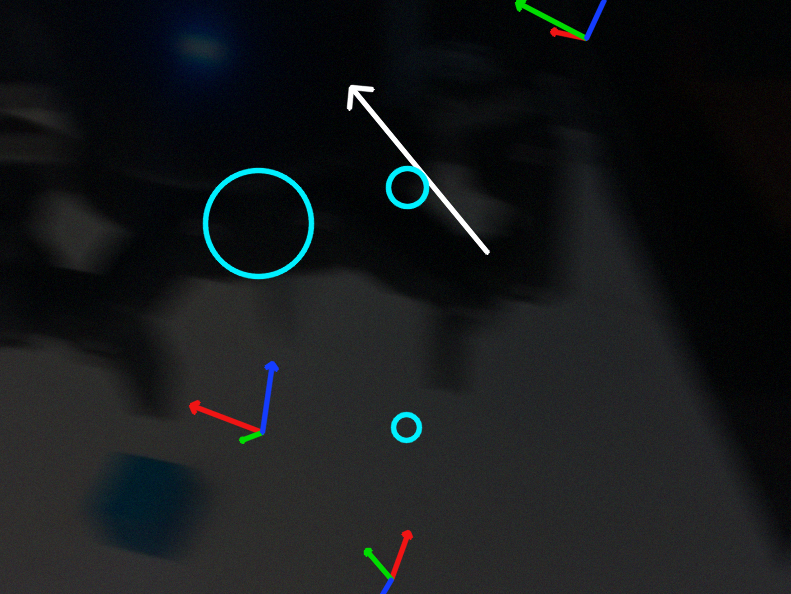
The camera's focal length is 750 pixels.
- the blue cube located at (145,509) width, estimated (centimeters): 6.9
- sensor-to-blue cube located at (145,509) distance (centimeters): 51.5
